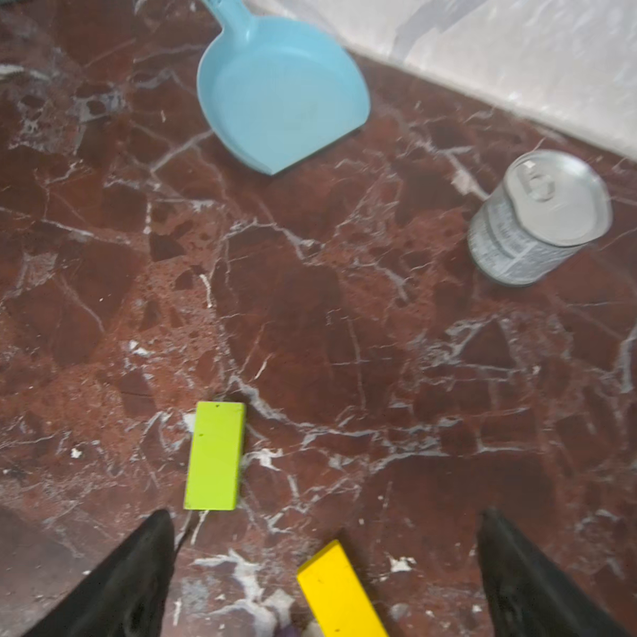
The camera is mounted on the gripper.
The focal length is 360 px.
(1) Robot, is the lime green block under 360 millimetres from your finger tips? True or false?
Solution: True.
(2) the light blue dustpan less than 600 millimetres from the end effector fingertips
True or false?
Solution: True.
